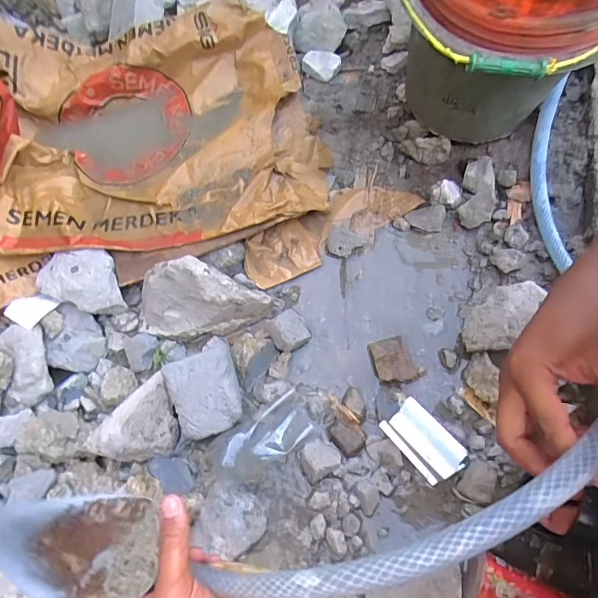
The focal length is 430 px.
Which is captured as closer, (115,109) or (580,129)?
(580,129)

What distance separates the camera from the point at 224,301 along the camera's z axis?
0.565 metres

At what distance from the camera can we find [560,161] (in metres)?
0.621

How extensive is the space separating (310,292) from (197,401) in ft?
0.712

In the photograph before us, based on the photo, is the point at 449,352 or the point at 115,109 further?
the point at 115,109

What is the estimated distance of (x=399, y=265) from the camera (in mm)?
613

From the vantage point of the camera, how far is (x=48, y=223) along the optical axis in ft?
2.104

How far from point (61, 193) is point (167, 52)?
0.286m

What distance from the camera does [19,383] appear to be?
56.4 cm

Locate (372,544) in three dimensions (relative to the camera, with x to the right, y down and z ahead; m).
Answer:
(0.083, 0.278, 0.483)

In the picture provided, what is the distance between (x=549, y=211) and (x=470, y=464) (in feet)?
1.151

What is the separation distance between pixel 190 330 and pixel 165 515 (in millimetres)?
318

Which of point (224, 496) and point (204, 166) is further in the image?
point (204, 166)

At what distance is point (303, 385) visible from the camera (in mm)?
564

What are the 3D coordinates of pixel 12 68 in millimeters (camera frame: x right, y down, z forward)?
(-478, -384, 714)

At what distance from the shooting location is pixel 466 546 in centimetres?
22.5

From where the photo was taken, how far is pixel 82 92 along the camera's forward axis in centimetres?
71.5

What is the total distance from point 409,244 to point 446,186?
0.100 meters

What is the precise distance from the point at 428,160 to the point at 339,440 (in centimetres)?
43.6

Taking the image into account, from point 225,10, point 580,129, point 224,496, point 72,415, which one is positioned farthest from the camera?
point 225,10

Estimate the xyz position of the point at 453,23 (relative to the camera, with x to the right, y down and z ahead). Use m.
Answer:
(0.172, -0.307, 0.476)

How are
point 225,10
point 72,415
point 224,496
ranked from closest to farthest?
1. point 224,496
2. point 72,415
3. point 225,10

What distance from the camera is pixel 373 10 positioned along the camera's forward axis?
0.802 meters
